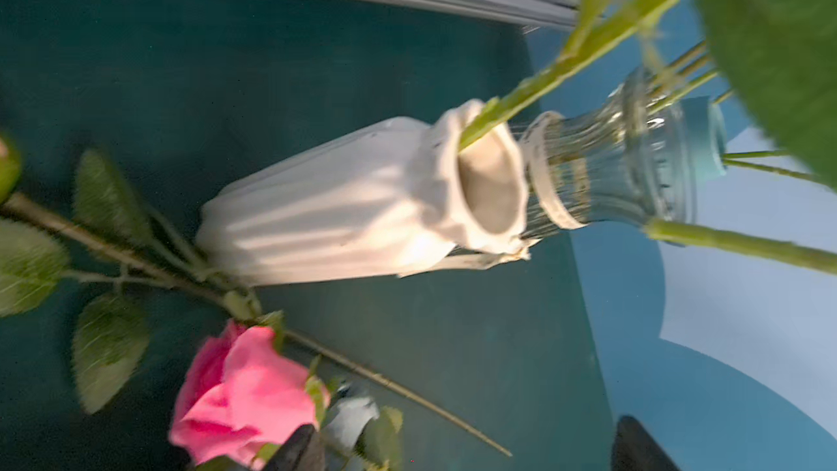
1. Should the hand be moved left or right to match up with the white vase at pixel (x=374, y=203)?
I'd say left.
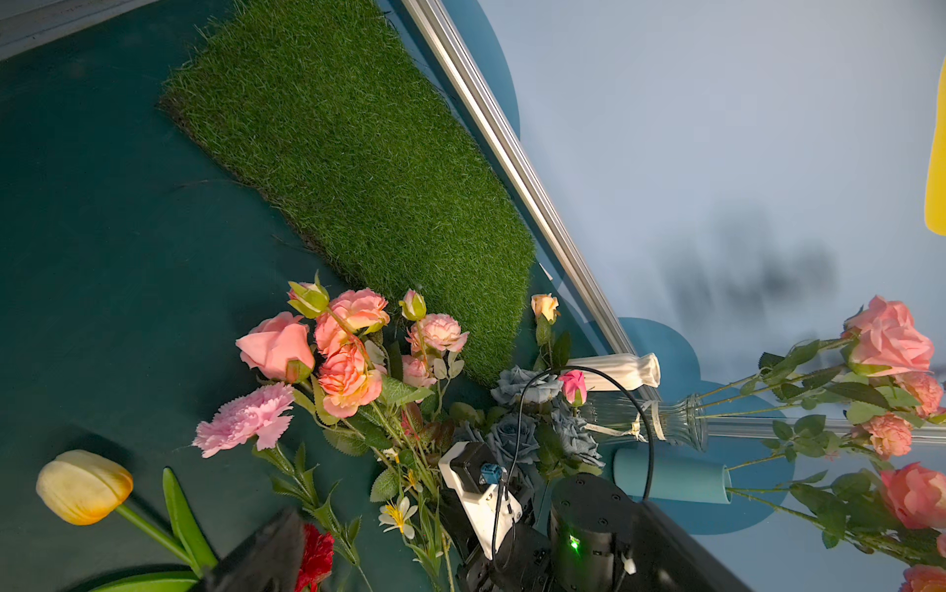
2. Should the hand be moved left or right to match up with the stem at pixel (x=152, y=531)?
I'd say left.
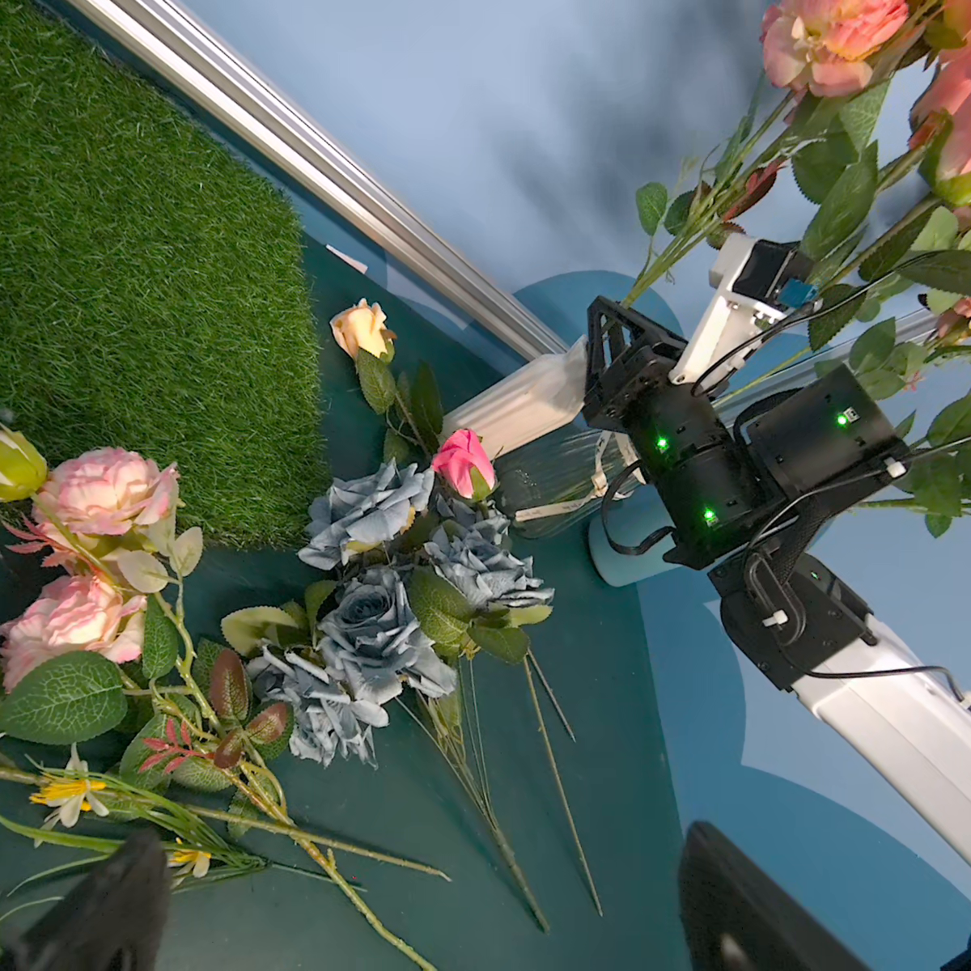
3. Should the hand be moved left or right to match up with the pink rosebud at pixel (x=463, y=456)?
I'd say right.
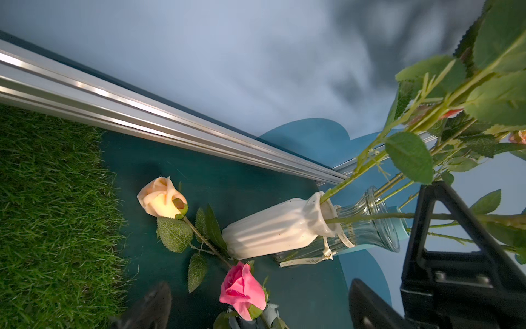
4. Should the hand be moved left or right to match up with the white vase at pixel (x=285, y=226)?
I'd say right.
